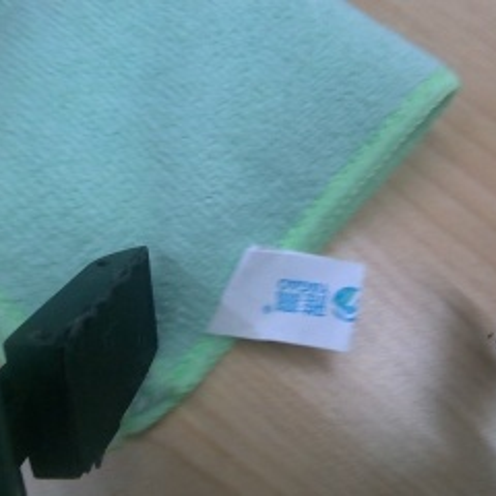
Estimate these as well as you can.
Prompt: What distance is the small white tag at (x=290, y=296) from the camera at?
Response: 4.2 inches.

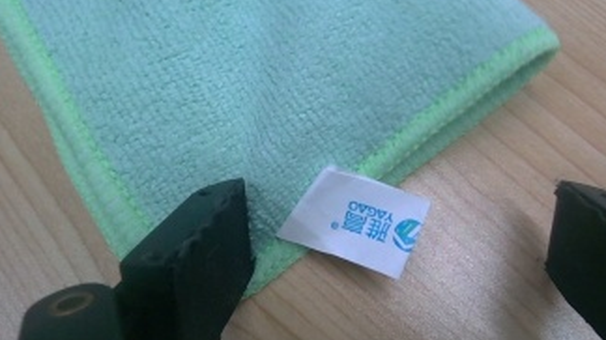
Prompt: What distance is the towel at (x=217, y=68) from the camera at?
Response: 4.0 inches.

